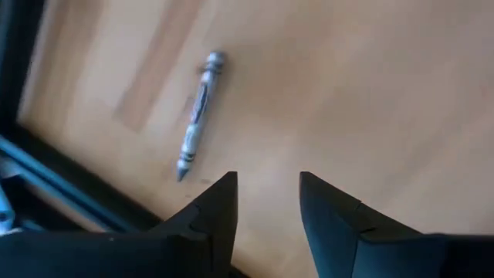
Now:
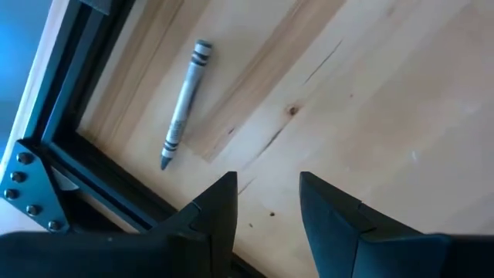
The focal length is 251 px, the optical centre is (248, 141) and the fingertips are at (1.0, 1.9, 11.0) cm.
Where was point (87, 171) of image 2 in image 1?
[29, 158]
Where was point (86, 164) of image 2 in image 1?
[28, 151]
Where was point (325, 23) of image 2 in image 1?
out of view
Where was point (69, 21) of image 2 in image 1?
out of view
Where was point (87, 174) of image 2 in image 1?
[29, 161]
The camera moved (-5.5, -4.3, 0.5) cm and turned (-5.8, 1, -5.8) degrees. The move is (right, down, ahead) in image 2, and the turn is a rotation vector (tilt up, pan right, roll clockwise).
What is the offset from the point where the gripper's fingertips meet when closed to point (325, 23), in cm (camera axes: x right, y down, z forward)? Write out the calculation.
Match in image 1: out of view, so can't triangulate
Estimated depth ≈ 12.8 cm
Right of the camera = (x - centre x) · depth / focal length = (325 - 248) · 12.8 / 251 = 3.9 cm
Down from the camera = (y - centre y) · depth / focal length = (23 - 141) · 12.8 / 251 = -6.0 cm
Offset = (right, down, depth) - fingertips = (3.9, -6.0, 12.8) - (1.0, 1.9, 11.0) = (2.9, -7.9, 1.8) cm
Is that point where the fingertips would close? no
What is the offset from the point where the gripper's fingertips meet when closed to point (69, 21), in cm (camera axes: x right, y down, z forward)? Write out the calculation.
Match in image 1: out of view, so can't triangulate
Estimated depth ≈ 13.4 cm
Right of the camera ≈ -9.7 cm
Down from the camera ≈ -6.5 cm
Offset = (right, down, depth) - fingertips = (-9.7, -6.5, 13.4) - (1.0, 1.9, 11.0) = (-10.7, -8.4, 2.4) cm
Is that point where the fingertips would close? no
